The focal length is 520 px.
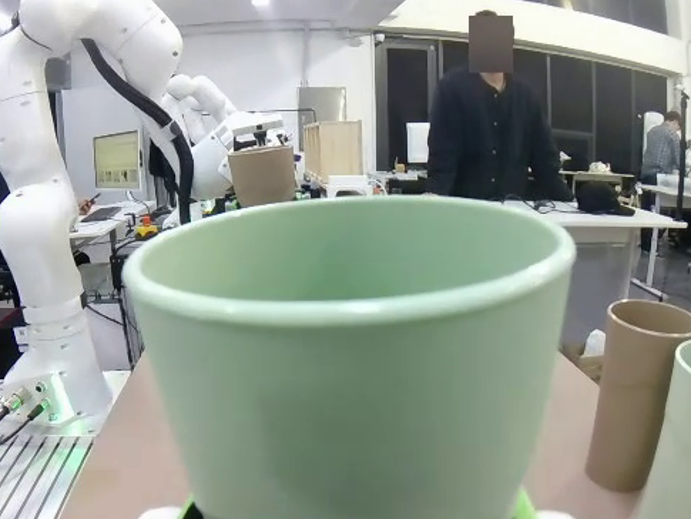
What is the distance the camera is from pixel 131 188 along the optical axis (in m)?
3.01

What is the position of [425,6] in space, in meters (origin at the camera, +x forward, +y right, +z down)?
(5.367, 0.933, -2.934)

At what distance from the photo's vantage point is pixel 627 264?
7.072ft

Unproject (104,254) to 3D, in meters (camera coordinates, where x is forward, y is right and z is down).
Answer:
(2.496, -1.273, -0.044)

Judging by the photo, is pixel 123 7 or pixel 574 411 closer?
pixel 574 411

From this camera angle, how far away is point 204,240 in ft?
0.34

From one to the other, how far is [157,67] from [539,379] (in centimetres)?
73.8

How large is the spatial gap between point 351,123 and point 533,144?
87.0cm

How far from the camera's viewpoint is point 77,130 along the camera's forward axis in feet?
16.39

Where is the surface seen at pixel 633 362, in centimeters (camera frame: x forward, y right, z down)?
(35.3, 22.9, 7.7)

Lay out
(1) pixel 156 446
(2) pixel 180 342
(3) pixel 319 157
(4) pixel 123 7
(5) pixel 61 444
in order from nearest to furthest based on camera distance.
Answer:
1. (2) pixel 180 342
2. (1) pixel 156 446
3. (4) pixel 123 7
4. (5) pixel 61 444
5. (3) pixel 319 157

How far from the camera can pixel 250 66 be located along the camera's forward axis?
18.160 ft

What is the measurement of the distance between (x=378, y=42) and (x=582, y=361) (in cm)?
471.4

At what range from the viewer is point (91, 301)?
2.38 metres

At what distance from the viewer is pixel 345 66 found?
5737 mm

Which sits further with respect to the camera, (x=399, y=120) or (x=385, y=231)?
(x=399, y=120)

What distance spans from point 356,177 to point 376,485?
224.2 centimetres

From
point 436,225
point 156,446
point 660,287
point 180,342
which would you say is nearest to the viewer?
point 180,342

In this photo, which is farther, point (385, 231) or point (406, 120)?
point (406, 120)

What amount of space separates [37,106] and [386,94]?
18.487 feet

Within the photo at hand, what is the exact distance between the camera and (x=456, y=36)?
5652 mm

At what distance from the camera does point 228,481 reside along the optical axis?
6.9cm

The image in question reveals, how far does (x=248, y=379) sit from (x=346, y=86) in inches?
239.77
